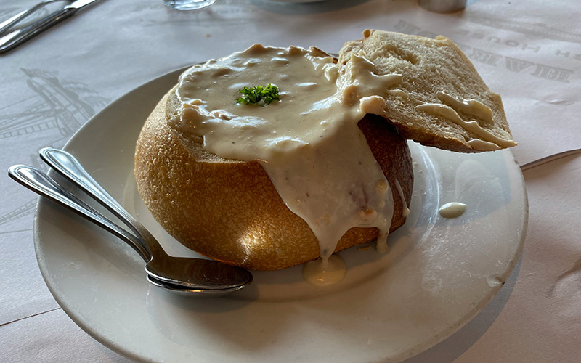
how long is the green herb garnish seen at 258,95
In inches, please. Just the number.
0.9

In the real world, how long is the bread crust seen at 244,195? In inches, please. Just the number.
5.3

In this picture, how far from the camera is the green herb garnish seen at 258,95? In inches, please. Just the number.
12.8

